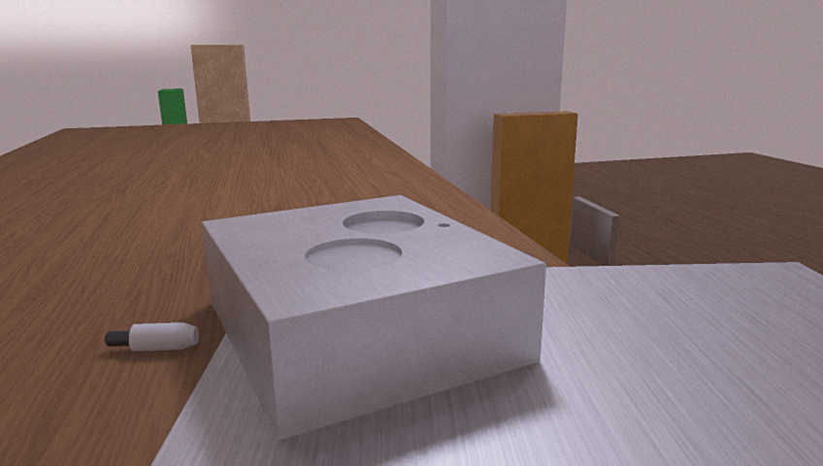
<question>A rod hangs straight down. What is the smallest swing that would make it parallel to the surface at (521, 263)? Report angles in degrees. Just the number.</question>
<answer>88</answer>
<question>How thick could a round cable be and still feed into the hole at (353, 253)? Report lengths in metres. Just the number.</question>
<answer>0.048</answer>
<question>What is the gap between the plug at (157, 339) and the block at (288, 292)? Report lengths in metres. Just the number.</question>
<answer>0.015</answer>
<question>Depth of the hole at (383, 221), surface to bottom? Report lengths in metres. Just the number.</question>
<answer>0.006</answer>
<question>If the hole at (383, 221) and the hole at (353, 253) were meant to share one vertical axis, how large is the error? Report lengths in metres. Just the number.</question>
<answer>0.057</answer>
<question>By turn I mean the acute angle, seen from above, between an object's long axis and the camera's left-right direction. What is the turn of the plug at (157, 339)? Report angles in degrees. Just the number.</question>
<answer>4</answer>
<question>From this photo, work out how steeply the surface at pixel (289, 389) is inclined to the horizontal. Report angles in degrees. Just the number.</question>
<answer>90</answer>
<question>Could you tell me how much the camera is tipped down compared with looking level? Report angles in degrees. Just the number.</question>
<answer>17</answer>
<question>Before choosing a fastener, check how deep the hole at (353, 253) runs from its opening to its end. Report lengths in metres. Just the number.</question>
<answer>0.003</answer>
